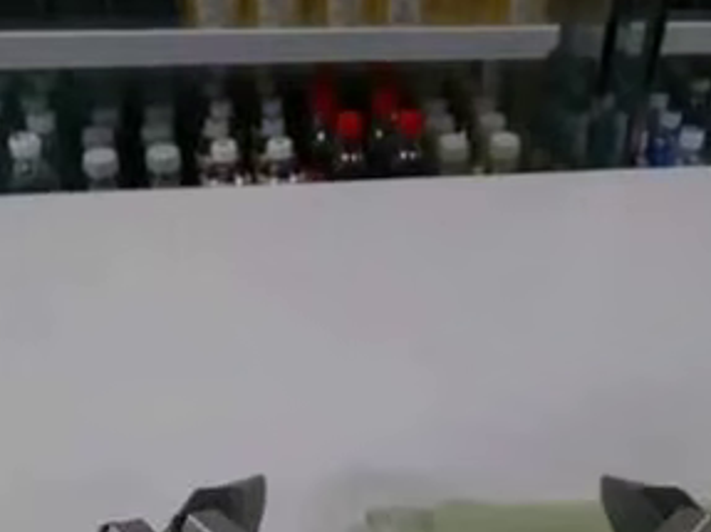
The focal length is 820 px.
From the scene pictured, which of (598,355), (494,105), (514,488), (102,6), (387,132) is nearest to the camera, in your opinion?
(514,488)

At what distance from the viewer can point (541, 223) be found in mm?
407

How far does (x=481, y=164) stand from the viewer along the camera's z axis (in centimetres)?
106.8

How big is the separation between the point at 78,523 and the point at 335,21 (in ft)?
2.517

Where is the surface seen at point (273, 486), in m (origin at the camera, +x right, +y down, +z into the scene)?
(-0.026, 0.070, 0.259)

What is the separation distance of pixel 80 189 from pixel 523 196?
0.682m

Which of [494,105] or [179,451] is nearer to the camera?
[179,451]

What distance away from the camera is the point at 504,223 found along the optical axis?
1.333ft

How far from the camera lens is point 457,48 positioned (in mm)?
943

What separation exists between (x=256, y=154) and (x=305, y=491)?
0.781 metres

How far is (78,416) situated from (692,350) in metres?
0.236

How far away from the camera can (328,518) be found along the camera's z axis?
0.814 ft

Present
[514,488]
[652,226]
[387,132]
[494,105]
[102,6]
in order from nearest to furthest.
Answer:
[514,488]
[652,226]
[102,6]
[387,132]
[494,105]

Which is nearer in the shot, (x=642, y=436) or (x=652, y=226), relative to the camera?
(x=642, y=436)

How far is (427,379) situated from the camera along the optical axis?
0.304 meters

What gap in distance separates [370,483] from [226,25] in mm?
737

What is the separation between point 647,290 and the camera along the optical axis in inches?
14.10

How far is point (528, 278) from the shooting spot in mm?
363

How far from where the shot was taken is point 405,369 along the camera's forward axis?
12.14 inches

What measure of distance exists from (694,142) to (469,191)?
76.3 cm

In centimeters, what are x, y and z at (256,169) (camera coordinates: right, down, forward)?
(-11.8, -11.5, 99.4)

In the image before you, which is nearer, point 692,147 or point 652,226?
point 652,226

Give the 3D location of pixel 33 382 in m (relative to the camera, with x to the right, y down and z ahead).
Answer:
(-0.116, 0.042, 0.298)
